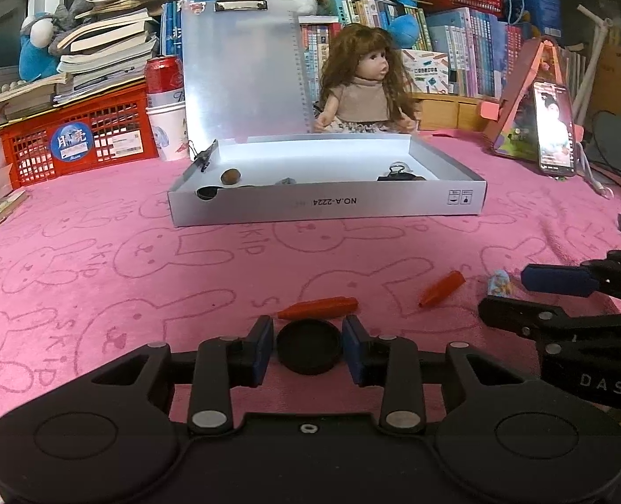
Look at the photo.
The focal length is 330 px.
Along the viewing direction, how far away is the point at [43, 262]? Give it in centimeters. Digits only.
24
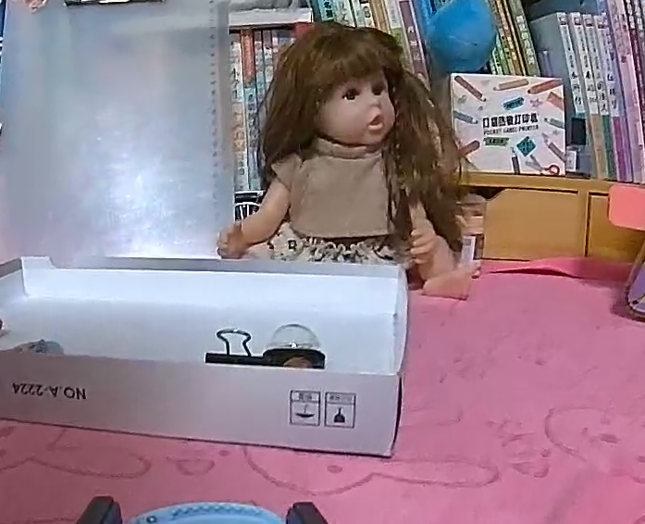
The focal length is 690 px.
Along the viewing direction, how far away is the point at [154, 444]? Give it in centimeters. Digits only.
27
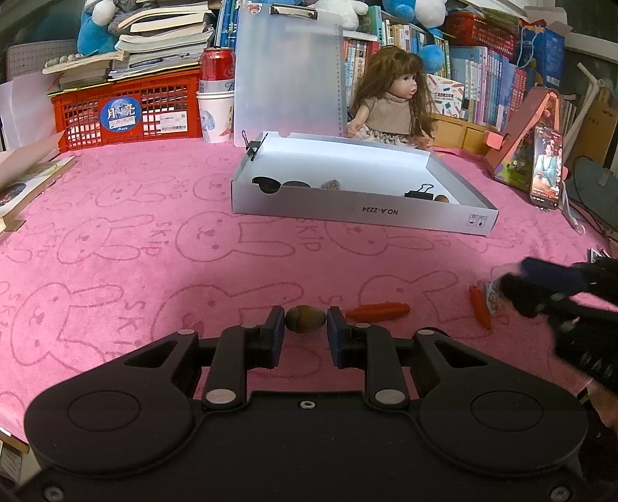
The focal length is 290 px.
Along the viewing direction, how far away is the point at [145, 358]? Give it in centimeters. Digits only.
7
